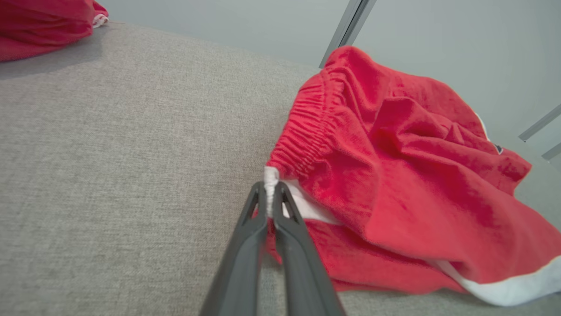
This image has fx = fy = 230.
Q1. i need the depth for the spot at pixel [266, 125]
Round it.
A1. 8 inches

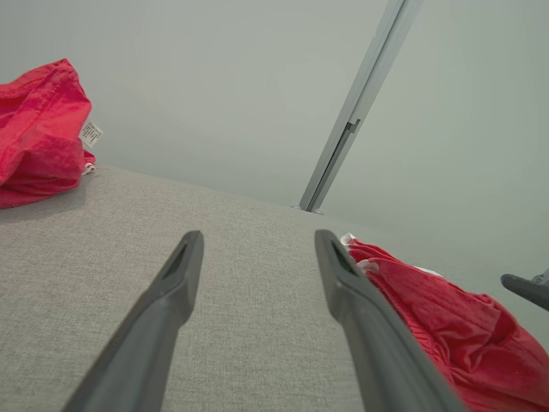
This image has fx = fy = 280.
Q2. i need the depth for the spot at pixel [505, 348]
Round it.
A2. 9 inches

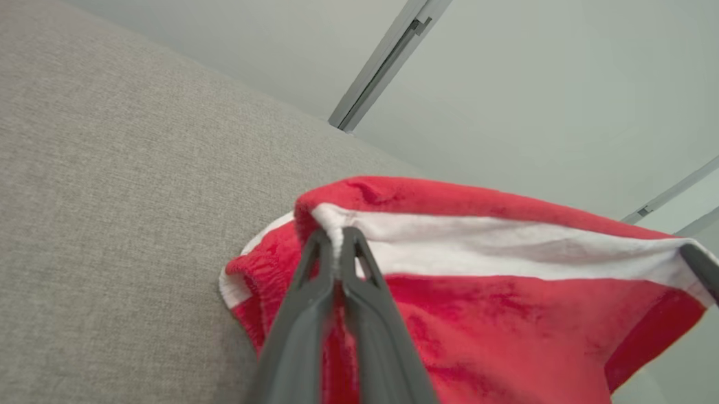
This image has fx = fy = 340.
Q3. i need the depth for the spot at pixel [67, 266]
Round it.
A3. 5 inches

